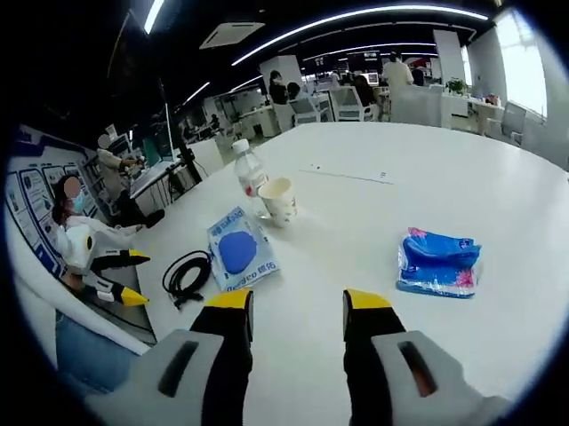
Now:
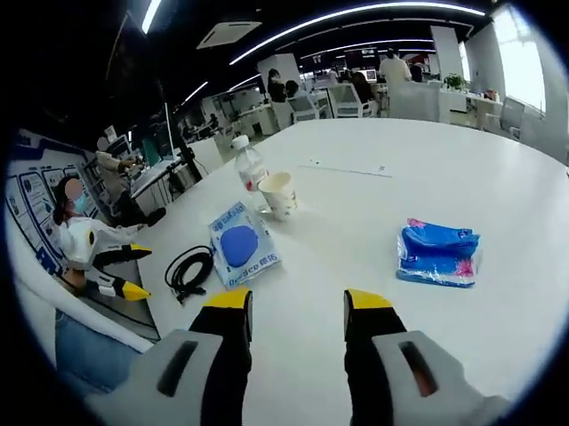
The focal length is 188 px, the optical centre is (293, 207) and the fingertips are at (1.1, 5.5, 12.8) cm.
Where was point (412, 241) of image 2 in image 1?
[413, 251]
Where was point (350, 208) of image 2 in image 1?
[351, 215]
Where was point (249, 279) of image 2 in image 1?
[247, 287]
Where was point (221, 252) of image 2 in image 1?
[220, 258]
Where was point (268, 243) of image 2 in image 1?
[267, 250]
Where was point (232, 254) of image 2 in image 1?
[230, 260]
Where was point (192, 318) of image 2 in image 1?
[193, 318]
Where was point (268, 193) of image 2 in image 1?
[267, 200]
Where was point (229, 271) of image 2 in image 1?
[227, 277]
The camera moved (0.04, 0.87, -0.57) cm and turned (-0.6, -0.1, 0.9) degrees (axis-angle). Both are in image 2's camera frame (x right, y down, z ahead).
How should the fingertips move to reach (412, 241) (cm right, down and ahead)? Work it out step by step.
Match in image 1: (413, 251)
Lens distortion: too large to triangulate
Depth ≈ 22.3 cm
Right of the camera ≈ 16.7 cm
Down from the camera ≈ 4.9 cm
From the fingertips = (right, down, depth) - fingertips = (16.7, 4.9, 22.3) - (1.1, 5.5, 12.8) = (15.6, -0.6, 9.5) cm
Would closing now pinch that exact spot? no
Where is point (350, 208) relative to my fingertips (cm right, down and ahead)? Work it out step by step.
Match in image 1: (351, 215)
Lens distortion: small
Corrected for the turn = (351, 215) rotated by (0.6, 0.1, -0.9) degrees = (351, 212)
Shift in y = 212 - 208 = 4 px, too small to triangulate
Depth ≈ 35.9 cm
Right of the camera ≈ 11.3 cm
Down from the camera ≈ 0.2 cm
From the fingertips = (right, down, depth) - fingertips = (11.3, 0.2, 35.9) - (1.1, 5.5, 12.8) = (10.2, -5.3, 23.1) cm
Would closing now pinch that exact spot? no
